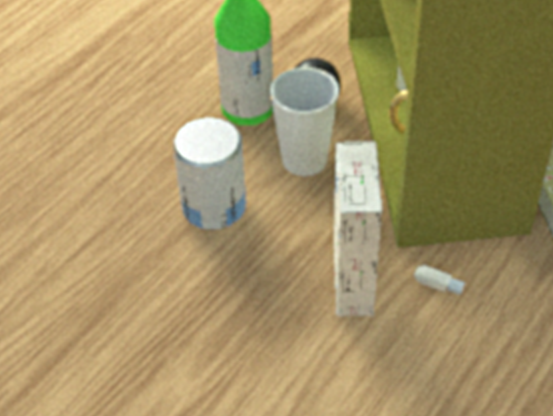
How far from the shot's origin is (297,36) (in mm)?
1351

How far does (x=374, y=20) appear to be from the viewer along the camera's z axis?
4.260 feet

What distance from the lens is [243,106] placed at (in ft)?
3.99

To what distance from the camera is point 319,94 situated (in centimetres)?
115.5

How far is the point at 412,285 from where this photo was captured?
1.07 metres

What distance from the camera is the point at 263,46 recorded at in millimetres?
1155

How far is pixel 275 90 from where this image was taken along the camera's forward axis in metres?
1.13

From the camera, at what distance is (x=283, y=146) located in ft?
3.80

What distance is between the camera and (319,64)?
3.979 feet
